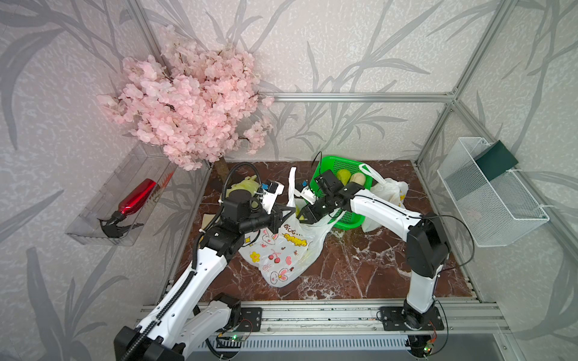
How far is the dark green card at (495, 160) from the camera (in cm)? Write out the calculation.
Physical size ~ 9.7 cm
Edge pixels: (487, 148), (503, 172)
Apparent size = sqrt((503 - 487)**2 + (172 - 148)**2) = 29 px
Focal length ~ 220 px
Depth = focal length * physical size / apparent size = 220 * 9.7 / 29 = 73.6 cm
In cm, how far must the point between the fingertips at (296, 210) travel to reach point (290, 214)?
2.4
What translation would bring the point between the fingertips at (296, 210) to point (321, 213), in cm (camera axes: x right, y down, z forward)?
8.4, 1.6, 5.0
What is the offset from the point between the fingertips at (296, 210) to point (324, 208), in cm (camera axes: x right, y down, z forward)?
9.3, -0.1, 3.6
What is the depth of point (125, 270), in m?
0.714
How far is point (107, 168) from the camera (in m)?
0.646
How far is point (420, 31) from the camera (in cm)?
79.6
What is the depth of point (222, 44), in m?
0.821
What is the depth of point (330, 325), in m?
0.741
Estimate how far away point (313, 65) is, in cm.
88.6
